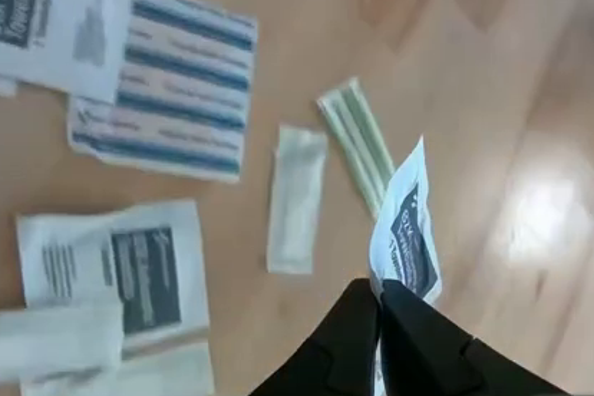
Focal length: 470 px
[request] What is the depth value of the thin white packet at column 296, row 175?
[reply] 19.5 centimeters
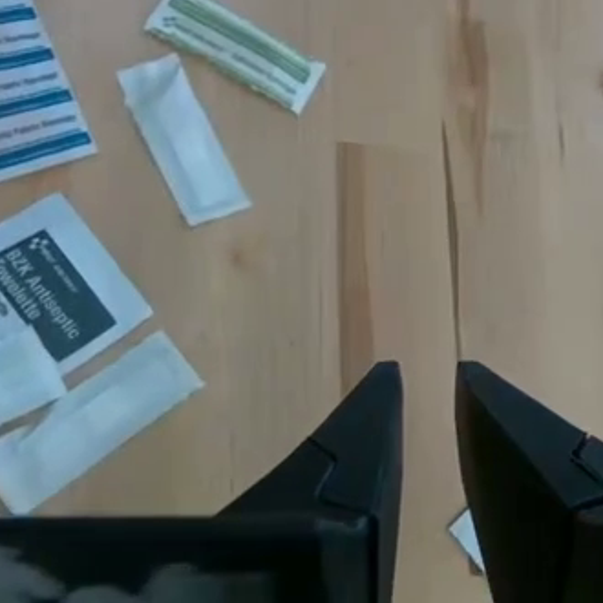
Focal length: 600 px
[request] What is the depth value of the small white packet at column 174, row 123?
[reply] 20.1 centimeters
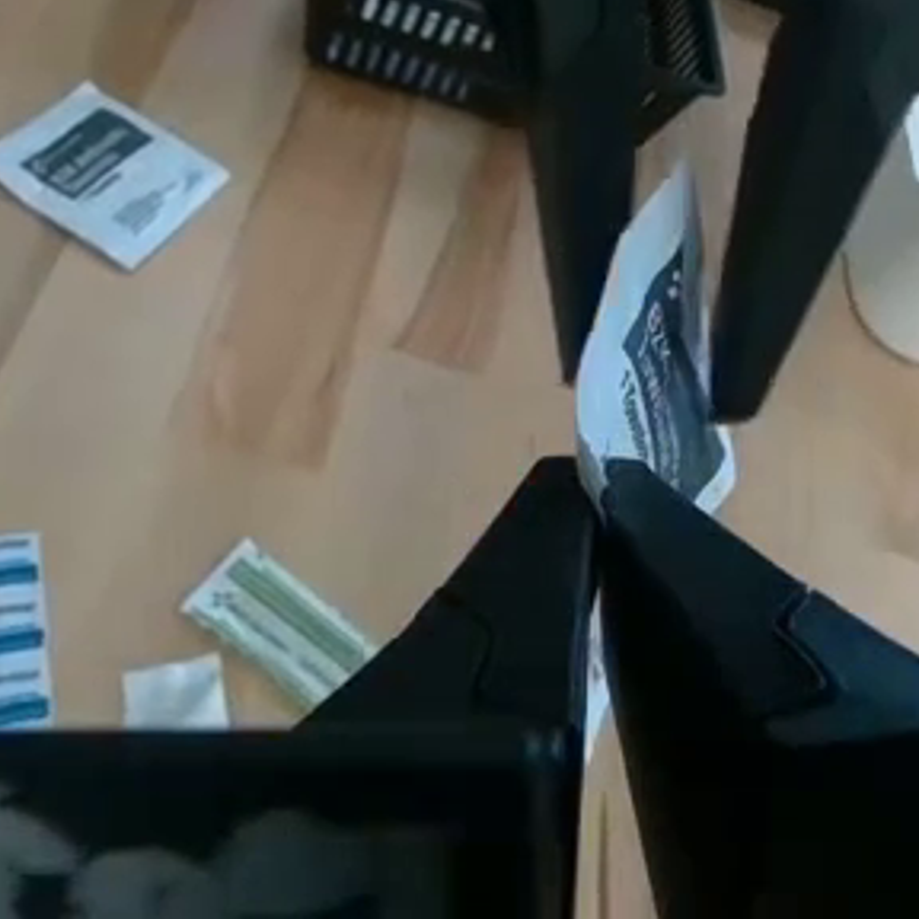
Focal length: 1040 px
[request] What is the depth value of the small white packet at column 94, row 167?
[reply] 30.9 centimeters
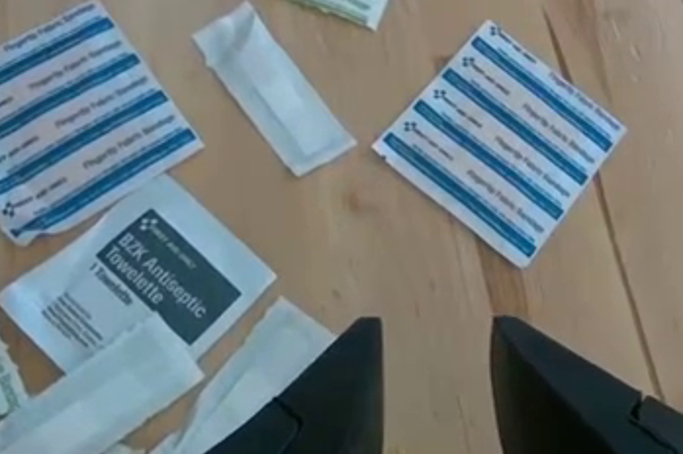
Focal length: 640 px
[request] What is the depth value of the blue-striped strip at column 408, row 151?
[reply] 19.9 centimeters
